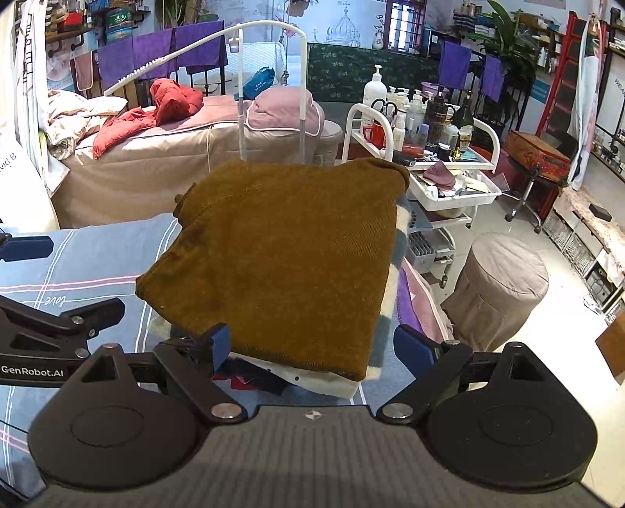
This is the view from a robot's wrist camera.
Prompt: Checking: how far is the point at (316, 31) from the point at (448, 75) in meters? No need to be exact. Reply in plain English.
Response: As the crow flies, the point at (316, 31) to the point at (448, 75) is 1.6 m.

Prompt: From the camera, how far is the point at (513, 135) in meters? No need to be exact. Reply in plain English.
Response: The photo places the point at (513, 135) at a depth of 1.7 m.

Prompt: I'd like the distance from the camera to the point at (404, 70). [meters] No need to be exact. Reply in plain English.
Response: The distance from the camera to the point at (404, 70) comes out to 2.7 m.

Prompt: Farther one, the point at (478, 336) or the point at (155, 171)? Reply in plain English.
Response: Of the point at (478, 336) and the point at (155, 171), the one farther from the camera is the point at (155, 171).

